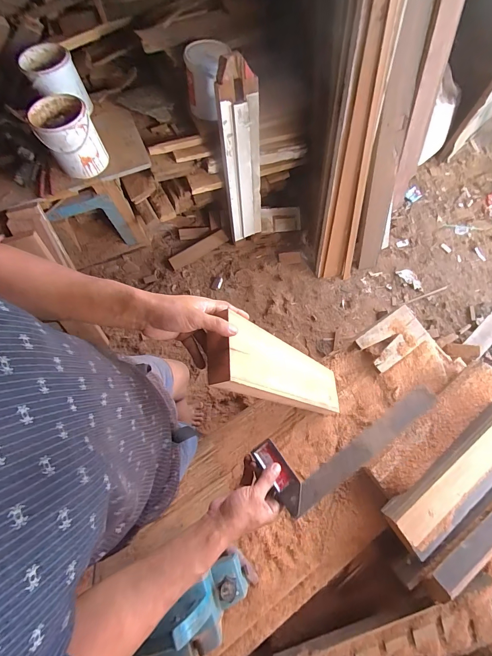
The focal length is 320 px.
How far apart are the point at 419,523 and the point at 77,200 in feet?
5.071

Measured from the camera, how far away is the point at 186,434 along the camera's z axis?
1.853 ft

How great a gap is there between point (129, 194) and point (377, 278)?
1.270 metres

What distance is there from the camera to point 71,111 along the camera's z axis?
105.8 cm

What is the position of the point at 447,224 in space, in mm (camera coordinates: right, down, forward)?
(1153, -591, 1793)

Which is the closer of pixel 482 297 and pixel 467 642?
pixel 467 642

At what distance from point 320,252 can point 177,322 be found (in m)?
1.345

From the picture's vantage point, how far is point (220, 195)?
1.549 meters

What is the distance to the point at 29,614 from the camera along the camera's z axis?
0.677 ft

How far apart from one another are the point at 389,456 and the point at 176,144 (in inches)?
53.56

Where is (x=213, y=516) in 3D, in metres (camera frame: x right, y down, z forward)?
(-0.047, 0.278, 0.470)

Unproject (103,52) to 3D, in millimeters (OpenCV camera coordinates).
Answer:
(-648, -1258, 1436)

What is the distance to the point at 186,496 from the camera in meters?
0.759

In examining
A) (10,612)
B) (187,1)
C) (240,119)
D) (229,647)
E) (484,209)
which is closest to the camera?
(10,612)

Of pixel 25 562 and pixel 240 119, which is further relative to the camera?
pixel 240 119

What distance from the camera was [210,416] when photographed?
1433mm

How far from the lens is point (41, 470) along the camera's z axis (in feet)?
0.772

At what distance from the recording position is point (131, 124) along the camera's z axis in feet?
4.523

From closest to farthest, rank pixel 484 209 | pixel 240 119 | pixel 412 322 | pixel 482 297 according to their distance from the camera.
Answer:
pixel 412 322 → pixel 240 119 → pixel 482 297 → pixel 484 209

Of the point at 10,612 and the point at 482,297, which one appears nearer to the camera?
the point at 10,612

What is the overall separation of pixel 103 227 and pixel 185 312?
1.493m

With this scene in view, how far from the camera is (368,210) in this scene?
149.7cm

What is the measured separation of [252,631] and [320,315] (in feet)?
4.037
